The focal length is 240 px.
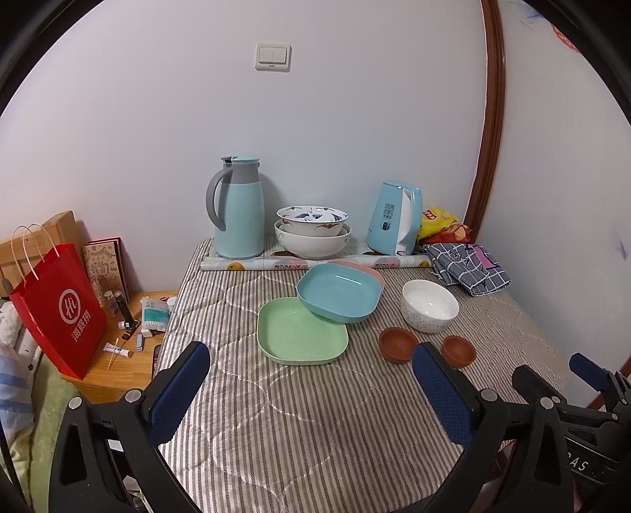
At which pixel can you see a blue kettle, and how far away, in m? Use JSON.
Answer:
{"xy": [394, 223], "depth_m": 0.613}

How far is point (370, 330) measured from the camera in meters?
0.424

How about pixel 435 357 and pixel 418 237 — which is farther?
pixel 418 237

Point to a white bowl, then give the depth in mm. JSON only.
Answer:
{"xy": [429, 305], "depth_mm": 463}

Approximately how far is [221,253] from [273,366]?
339 millimetres

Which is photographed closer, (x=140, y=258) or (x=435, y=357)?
(x=435, y=357)

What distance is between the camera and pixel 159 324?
1.764ft

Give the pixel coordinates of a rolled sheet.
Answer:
(311, 262)

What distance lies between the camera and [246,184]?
502mm

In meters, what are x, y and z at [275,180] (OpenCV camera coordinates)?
(-0.100, -0.258, 0.625)

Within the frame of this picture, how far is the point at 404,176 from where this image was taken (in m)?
0.696

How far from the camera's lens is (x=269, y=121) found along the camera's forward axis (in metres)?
0.536

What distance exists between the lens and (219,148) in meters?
0.544

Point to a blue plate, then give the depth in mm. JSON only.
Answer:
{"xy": [338, 293], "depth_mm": 450}

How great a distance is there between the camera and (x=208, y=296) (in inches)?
17.99

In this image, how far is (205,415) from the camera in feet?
0.840

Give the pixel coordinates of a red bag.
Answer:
(60,311)

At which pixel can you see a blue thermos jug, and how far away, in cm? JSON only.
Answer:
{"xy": [238, 209], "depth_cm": 51.5}

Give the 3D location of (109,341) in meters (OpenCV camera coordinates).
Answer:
(-0.564, 0.187, 0.478)

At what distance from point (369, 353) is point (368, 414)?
11.4cm

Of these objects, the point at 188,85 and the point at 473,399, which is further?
the point at 188,85

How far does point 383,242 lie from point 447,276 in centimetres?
20.2

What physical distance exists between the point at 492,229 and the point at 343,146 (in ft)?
2.141
